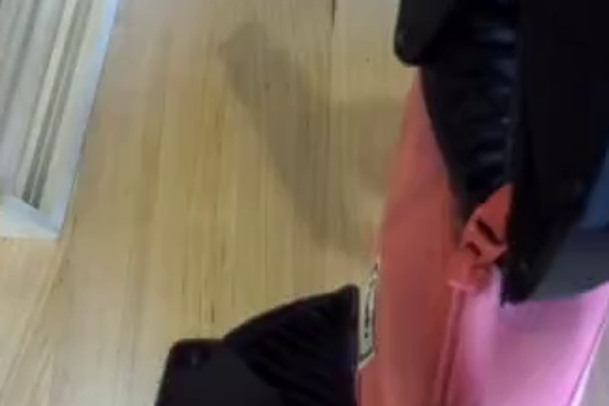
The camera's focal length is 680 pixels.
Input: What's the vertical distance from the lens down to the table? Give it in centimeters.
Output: 29.8 cm.
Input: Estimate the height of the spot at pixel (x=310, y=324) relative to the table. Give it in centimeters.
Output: 17.4 cm.
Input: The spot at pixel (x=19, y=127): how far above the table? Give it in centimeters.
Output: 3.0 cm.
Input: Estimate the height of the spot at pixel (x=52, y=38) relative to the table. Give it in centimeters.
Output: 2.7 cm.
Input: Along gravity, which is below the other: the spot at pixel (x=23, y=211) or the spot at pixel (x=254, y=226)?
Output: The spot at pixel (x=254, y=226).
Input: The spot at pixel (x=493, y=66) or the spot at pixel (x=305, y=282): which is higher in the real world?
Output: The spot at pixel (x=493, y=66).
